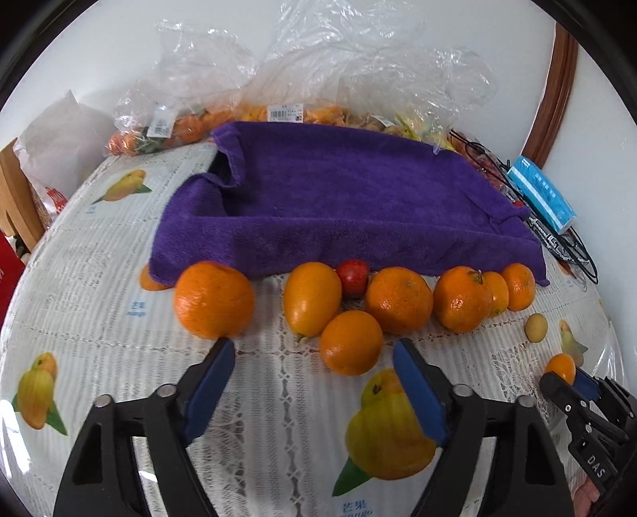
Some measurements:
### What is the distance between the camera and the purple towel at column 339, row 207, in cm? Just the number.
21

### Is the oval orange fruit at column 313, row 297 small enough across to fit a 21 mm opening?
no

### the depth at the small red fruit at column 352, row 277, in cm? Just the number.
15

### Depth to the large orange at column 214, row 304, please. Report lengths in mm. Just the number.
107

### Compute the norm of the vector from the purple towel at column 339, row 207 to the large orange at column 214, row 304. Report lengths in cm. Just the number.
14

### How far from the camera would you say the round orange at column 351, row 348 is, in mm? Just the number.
111

